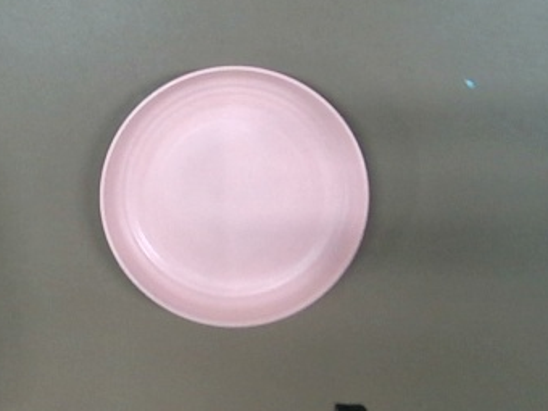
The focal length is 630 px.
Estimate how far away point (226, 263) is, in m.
0.50
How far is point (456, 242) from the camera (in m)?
0.49
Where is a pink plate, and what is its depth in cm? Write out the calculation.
Location: (236, 190)
Opposite edges: (141, 103), (327, 289)
Apparent size = sqrt((327 - 141)**2 + (289 - 103)**2) = 263 px
Actual size ~ 20.1 cm
Distance = focal length * actual size / apparent size = 630 * 20.1 / 263 = 48.1 cm
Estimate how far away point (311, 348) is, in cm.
51.4
